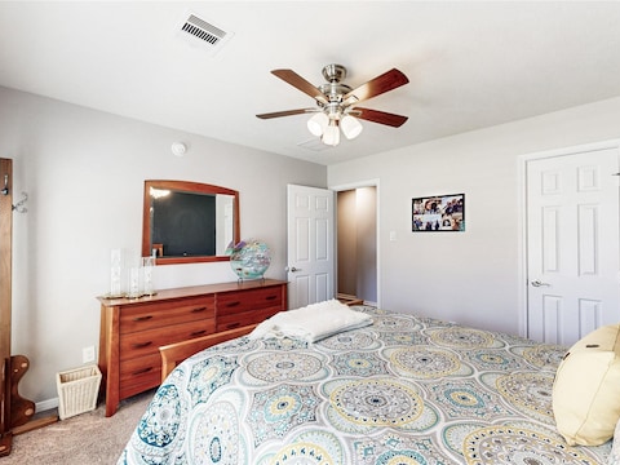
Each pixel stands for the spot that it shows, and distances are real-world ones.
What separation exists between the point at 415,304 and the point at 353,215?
276 centimetres

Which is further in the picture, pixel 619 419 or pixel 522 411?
pixel 522 411

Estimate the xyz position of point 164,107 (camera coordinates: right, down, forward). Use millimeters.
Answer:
(-1183, -1026, 2685)

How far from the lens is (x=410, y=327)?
199 centimetres

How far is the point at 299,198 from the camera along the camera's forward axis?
4089 millimetres

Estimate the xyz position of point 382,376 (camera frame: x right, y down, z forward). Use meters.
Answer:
(0.31, 0.60, 1.31)

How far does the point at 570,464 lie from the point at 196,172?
3350 millimetres

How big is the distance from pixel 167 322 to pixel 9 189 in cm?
137

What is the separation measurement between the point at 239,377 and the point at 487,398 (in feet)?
3.13

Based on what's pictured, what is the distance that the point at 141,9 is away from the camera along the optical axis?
155 cm

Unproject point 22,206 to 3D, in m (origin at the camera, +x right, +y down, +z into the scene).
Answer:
(-2.09, -0.19, 2.45)

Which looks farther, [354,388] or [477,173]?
[477,173]

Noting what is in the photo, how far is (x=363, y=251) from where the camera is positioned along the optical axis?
230 inches

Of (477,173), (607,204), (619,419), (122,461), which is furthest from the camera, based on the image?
(477,173)

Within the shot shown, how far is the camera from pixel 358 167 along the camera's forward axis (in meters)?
4.19

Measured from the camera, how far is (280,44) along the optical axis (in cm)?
177

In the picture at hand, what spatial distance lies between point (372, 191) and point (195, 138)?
132 inches

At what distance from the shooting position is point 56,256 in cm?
257

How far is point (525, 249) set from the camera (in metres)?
2.75

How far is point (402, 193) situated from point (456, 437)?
3.08m

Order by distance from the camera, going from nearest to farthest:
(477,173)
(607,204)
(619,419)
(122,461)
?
(619,419) < (122,461) < (607,204) < (477,173)

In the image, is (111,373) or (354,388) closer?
(354,388)

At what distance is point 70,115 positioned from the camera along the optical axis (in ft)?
8.66
